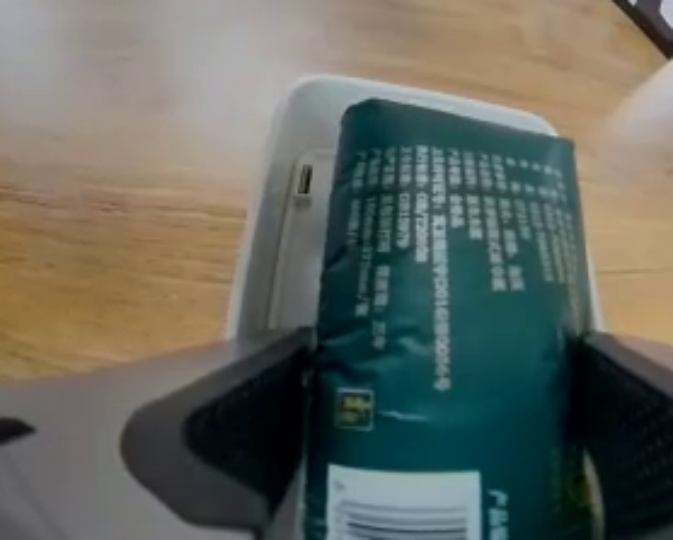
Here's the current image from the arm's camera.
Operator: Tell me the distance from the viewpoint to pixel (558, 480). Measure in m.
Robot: 0.071 m
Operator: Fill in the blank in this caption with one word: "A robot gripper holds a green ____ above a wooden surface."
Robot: Package
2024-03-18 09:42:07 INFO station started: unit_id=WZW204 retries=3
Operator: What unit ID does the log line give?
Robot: WZW204
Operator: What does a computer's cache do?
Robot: It keeps recently or often used data close at hand so it can be reached faster.
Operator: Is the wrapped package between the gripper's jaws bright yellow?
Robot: No, it's dark green.
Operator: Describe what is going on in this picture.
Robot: A gripper with two dark, textured jaws is holding a dark green plastic-wrapped package covered in pale printed text, with a barcode near the bottom. The package is over a whitish container with rounded corners. Everything is above a wooden surface with visible grain.
